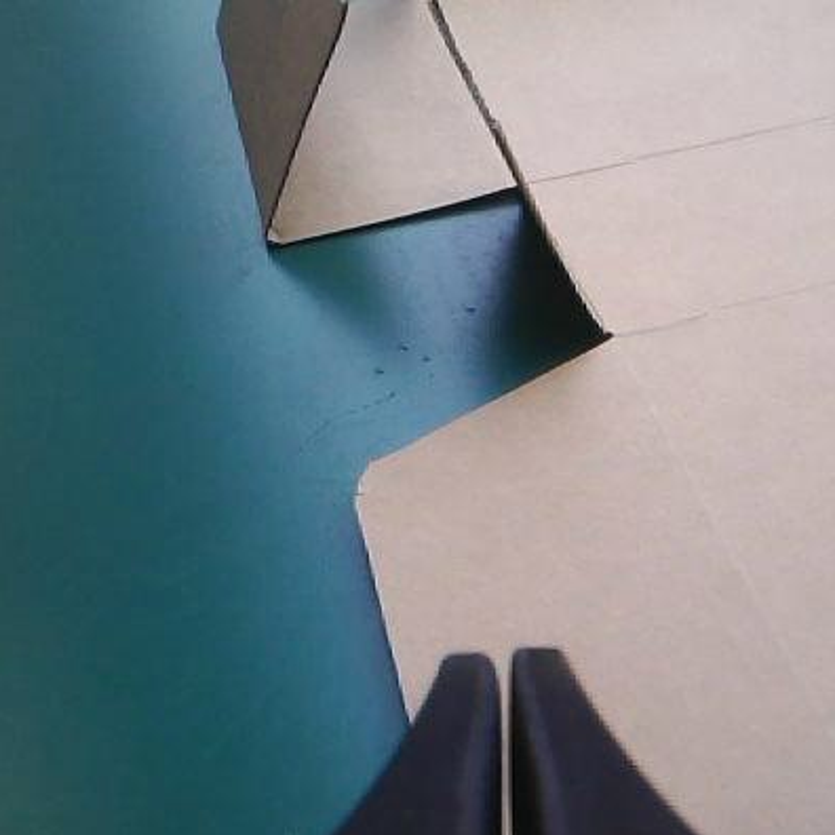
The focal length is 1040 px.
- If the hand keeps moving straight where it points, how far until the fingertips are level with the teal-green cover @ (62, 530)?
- 18.9 centimeters
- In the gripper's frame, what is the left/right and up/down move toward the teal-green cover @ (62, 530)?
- left by 13.0 centimeters and down by 6.2 centimeters
